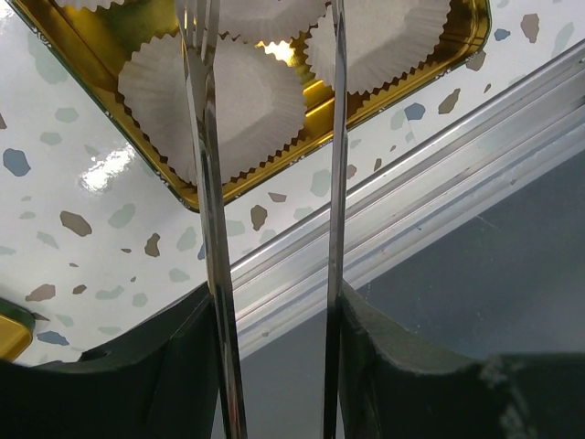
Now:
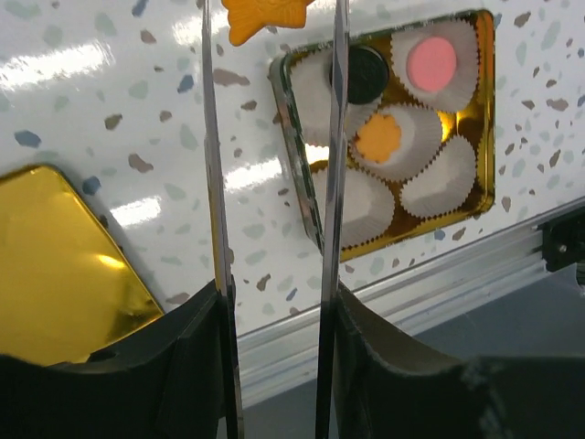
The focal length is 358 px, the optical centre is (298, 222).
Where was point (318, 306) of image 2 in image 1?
[252, 255]
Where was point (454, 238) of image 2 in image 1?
[442, 109]
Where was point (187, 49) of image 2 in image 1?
out of view
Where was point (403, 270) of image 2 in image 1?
[367, 178]
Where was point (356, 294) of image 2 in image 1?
[302, 227]
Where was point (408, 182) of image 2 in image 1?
[317, 33]
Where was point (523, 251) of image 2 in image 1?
[569, 101]
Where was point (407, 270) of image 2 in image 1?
[373, 177]
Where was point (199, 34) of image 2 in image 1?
out of view
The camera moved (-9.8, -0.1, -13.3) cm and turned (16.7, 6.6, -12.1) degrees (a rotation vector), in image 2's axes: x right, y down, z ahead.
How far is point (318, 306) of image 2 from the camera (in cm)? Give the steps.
Same point in image 1: (252, 255)
Lens distortion: small
Without the rotation = (252, 255) rotated by (-16.7, -6.6, 12.1) degrees = (186, 351)
Disparity in x = 186 - 318 = -132 px
Pixels from centre = 186 - 298 = -112 px
Depth = (focal length * move right - pixels from centre * move ahead) / disparity = (358 * (-9.8) - (-112) * (-13.3)) / (-132) = (-3508.4 - 1489.6) / (-132) = -4998 / (-132) = 37.9 cm
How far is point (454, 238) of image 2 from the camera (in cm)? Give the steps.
Same point in image 1: (442, 109)
Lens distortion: small
Without the rotation = (442, 109) rotated by (-16.7, -6.6, 12.1) degrees = (400, 244)
Disparity in x = 400 - 454 = -54 px
Pixels from centre = 400 - 298 = 102 px
Depth = (focal length * move right - pixels from centre * move ahead) / disparity = (358 * (-9.8) - 102 * (-13.3)) / (-54) = (-3508.4 - (-1356.6)) / (-54) = -2151.8 / (-54) = 39.8 cm
